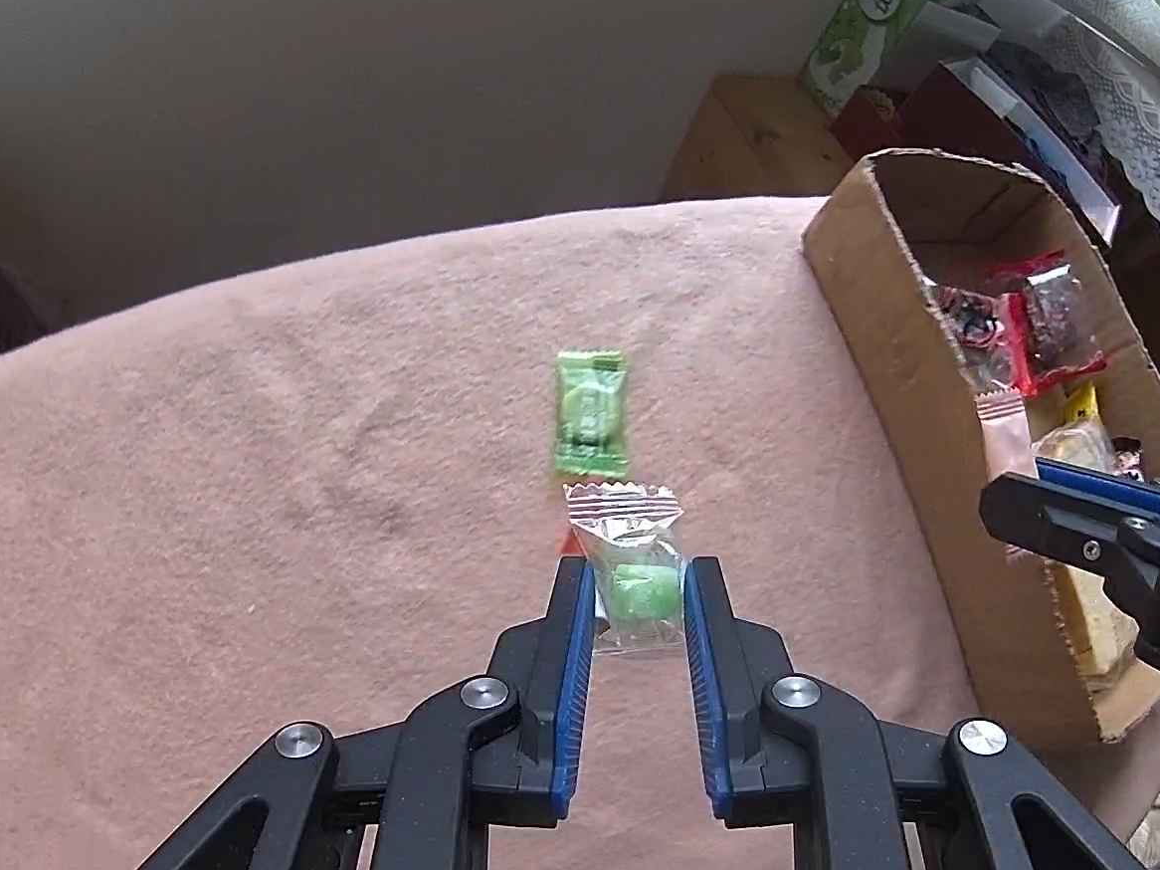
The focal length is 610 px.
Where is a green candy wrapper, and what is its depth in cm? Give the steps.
Pixel: (592, 382)
Endpoints: (556, 414), (624, 414)
Span in pixels = 624 - 556 = 68 px
Real span ≈ 2.3 cm
Distance = focal length · real span / span in pixels = 610 · 2.3 / 68 = 20.6 cm
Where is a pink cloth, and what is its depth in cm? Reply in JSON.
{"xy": [194, 522], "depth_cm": 15.9}
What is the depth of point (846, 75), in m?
0.715
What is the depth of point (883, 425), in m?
0.248
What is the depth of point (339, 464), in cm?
18.2
